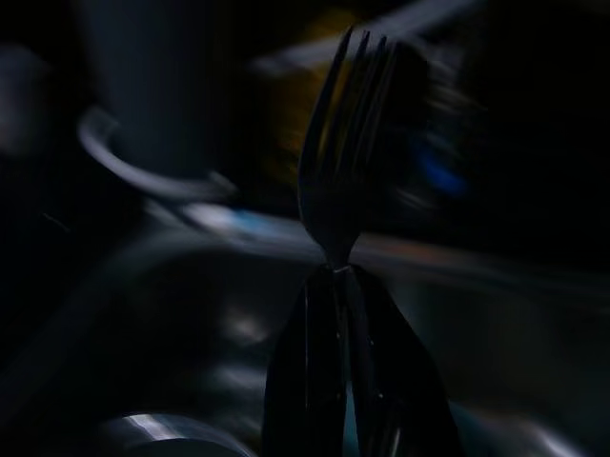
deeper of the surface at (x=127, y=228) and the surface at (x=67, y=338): the surface at (x=127, y=228)
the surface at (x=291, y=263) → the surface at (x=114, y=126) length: 0.184 meters
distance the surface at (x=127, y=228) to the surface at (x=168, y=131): 0.094 meters
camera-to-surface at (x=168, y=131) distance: 0.317 meters
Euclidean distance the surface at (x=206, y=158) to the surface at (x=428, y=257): 0.212 meters
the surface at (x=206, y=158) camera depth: 0.350 meters
